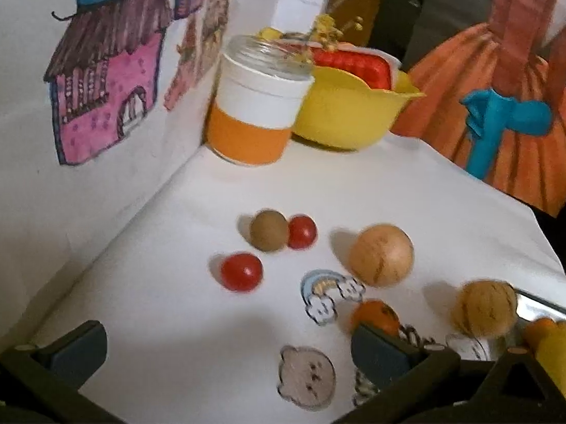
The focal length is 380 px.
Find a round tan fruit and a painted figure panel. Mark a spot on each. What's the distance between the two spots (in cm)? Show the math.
Round tan fruit: pixel (381, 255), depth ≈ 24.4 cm
Painted figure panel: pixel (525, 79), depth ≈ 60.7 cm
Offset across the image ≈ 65.7 cm
Depth offset = 60.7 − 24.4 = 36.3 cm
Total distance = √(offset across the image² + depth offset²) = √(65.7² + 36.3²) = 75.1 cm
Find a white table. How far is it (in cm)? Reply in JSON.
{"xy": [407, 193], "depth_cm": 39.7}
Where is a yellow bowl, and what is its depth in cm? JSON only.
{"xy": [350, 110], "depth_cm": 37.1}
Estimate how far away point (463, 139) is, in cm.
73.5
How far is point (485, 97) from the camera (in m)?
0.665
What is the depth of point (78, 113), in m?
0.140
